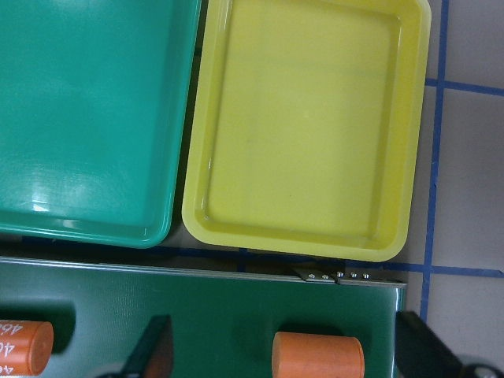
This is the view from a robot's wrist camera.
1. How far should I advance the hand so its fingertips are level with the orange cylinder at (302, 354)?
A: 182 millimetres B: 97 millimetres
A
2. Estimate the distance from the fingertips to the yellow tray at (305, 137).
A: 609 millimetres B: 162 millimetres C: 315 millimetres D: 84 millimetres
C
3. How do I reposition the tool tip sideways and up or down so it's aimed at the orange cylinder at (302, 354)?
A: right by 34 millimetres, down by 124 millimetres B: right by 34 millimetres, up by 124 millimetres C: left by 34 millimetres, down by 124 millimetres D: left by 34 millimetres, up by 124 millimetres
A
